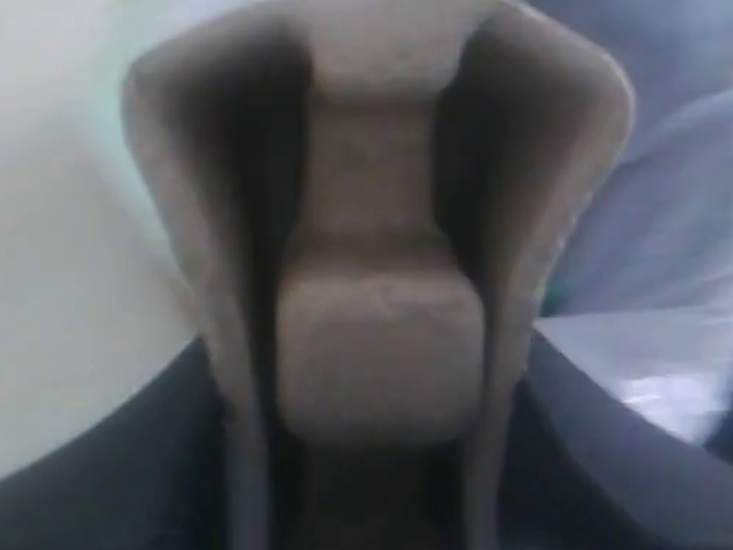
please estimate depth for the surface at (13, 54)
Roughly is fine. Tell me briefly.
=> Its depth is about 35 cm.
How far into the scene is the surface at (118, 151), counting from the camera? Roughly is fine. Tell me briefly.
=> Looks like 37 cm.
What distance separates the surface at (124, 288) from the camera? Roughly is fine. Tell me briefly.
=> That's 37 cm.
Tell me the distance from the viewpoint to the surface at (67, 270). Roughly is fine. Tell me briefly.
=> Looks like 36 cm.
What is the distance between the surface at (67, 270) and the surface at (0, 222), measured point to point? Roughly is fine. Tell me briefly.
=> Best guess: 4 cm.
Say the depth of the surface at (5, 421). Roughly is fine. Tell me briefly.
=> Estimated at 34 cm.
